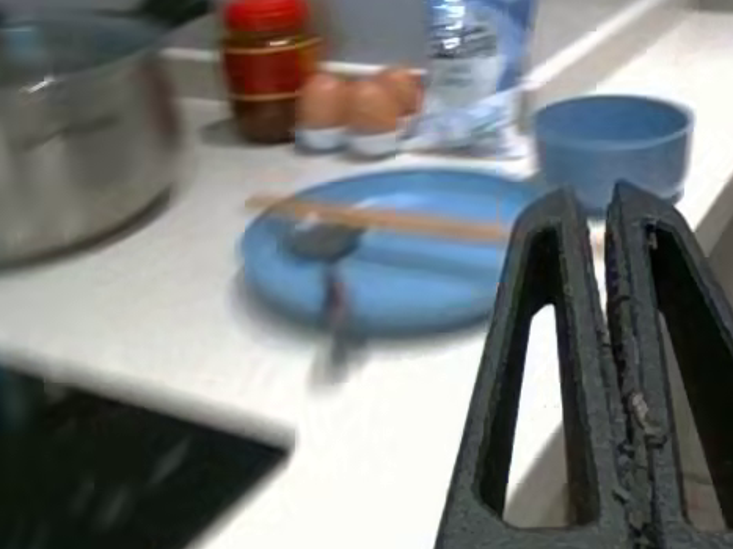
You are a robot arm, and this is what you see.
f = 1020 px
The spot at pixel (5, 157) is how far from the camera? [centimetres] About 65.8 centimetres.
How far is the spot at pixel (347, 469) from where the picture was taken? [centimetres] It's roughly 46.3 centimetres from the lens.
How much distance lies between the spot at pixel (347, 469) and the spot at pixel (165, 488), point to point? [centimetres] 7.8 centimetres or so.
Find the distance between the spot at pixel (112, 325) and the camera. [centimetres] Around 61.1 centimetres.
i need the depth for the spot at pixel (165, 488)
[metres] The camera is 0.456 metres from the spot at pixel (165, 488).
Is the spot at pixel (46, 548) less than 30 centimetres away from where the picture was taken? no
